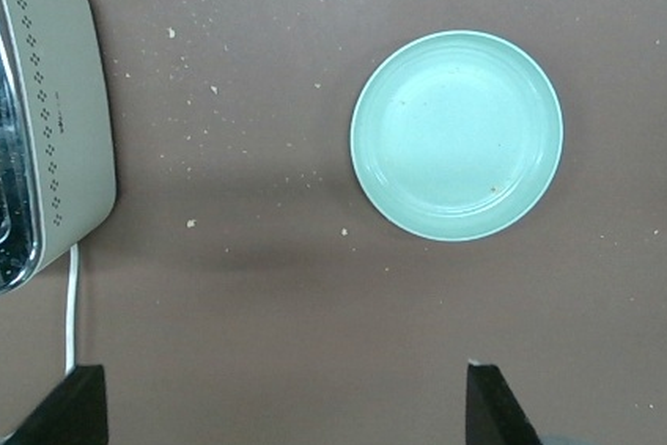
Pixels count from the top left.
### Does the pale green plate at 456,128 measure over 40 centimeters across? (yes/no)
No

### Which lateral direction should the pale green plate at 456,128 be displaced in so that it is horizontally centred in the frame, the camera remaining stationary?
left

